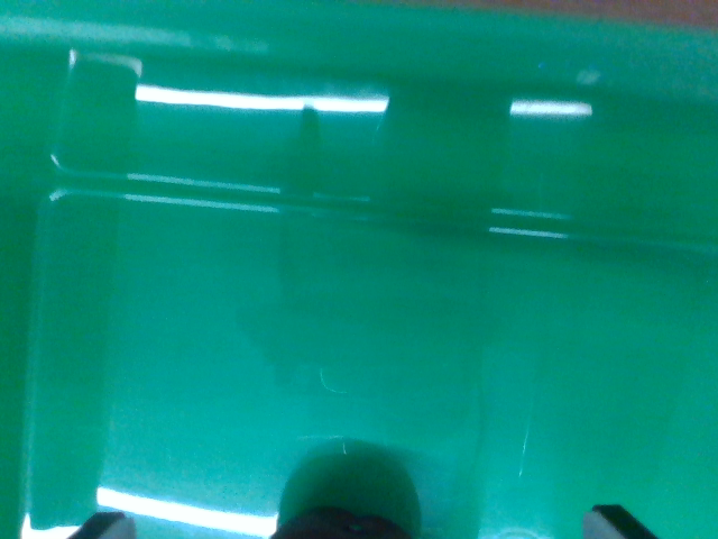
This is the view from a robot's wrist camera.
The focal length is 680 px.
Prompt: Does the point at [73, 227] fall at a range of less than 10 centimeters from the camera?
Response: Nope.

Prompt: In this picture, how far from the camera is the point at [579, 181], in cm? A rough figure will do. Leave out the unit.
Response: 22

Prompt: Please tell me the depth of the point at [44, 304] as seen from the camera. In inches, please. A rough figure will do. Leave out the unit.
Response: 9

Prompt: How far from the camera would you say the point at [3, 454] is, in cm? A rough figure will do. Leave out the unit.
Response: 23

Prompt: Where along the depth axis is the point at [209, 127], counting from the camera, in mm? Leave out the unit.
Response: 222

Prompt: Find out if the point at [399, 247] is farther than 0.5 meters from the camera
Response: Nope.

